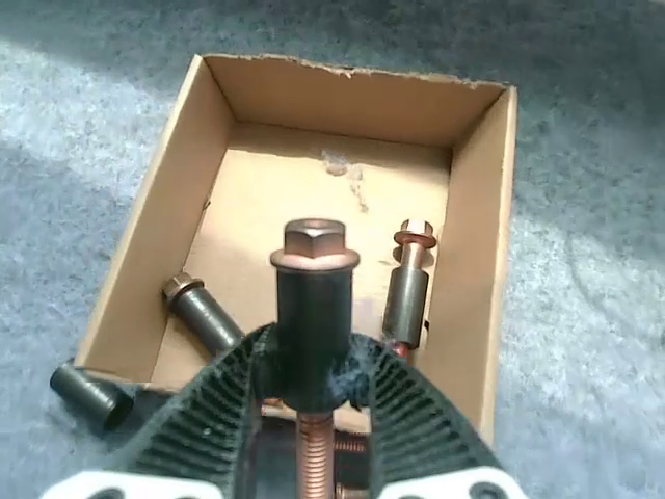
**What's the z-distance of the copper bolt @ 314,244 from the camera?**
10.2 centimetres

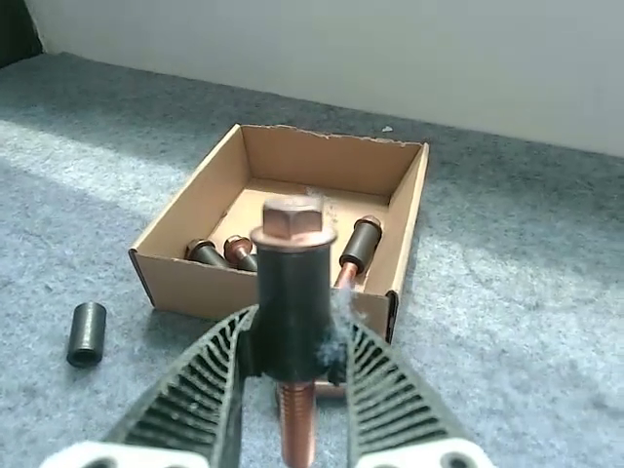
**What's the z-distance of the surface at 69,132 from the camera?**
46.3 centimetres

